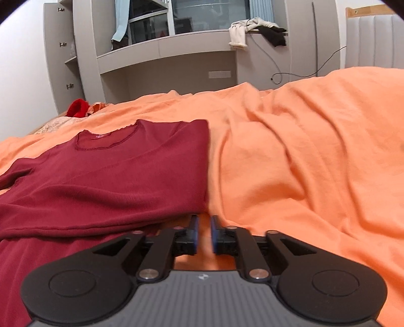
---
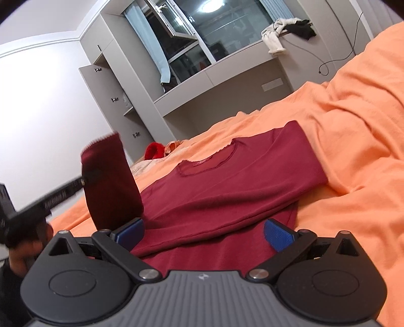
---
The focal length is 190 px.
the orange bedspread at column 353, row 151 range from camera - 190 mm.
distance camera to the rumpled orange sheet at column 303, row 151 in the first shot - 219 mm.
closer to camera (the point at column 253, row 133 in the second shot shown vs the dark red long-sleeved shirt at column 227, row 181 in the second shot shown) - The dark red long-sleeved shirt at column 227, row 181 in the second shot shown.
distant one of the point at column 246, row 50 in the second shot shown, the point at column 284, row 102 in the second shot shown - The point at column 246, row 50 in the second shot shown.
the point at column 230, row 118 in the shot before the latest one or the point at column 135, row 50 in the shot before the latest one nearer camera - The point at column 230, row 118 in the shot before the latest one.
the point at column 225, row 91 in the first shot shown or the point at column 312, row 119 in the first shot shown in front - The point at column 312, row 119 in the first shot shown.
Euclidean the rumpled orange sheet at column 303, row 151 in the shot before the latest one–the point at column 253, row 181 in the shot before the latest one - 89 mm.
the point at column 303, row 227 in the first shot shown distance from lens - 153 mm.
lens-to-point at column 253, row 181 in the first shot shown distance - 196 mm.
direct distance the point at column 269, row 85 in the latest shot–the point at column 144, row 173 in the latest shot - 1869 mm.
